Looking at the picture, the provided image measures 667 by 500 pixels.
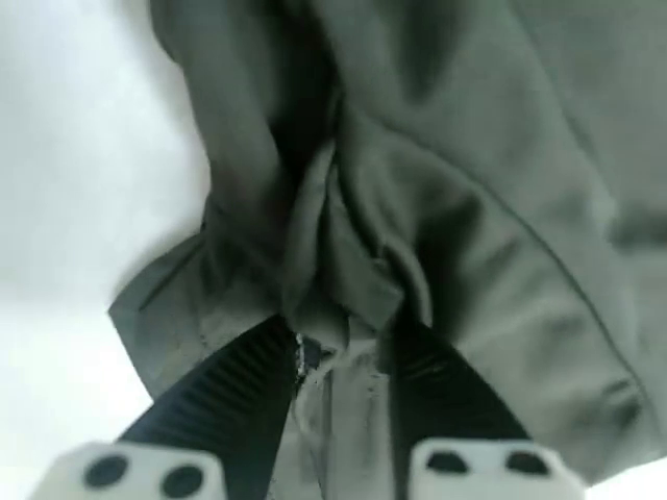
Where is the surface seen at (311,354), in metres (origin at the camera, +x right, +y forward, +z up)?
(-0.009, 0.123, -0.027)

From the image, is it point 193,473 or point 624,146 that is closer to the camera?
point 193,473

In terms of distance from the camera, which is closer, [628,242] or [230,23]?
[230,23]

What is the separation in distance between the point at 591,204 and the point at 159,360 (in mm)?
120

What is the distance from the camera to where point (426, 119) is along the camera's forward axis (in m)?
0.11

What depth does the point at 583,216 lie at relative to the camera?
0.12 meters

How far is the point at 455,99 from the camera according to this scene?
0.344 ft

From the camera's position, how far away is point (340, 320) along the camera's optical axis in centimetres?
11.9

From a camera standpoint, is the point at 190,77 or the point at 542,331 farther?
the point at 542,331

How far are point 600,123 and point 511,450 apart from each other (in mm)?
76

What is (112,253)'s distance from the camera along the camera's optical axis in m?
0.12

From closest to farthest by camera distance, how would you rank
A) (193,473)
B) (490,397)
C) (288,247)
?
(193,473) → (490,397) → (288,247)

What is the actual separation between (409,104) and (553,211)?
0.04 metres

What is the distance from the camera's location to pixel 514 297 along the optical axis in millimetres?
120

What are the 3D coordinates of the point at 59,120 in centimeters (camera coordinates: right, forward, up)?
(-6.5, 10.7, 3.0)

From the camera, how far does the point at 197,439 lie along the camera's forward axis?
0.08m

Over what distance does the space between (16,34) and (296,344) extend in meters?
0.09

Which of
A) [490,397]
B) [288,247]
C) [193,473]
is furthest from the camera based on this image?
[288,247]

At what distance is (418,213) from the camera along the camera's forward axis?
0.378ft

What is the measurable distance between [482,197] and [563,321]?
43 mm

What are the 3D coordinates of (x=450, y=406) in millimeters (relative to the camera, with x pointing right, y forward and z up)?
(20, 90, -30)

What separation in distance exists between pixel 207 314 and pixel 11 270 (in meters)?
0.05

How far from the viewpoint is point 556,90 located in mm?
106
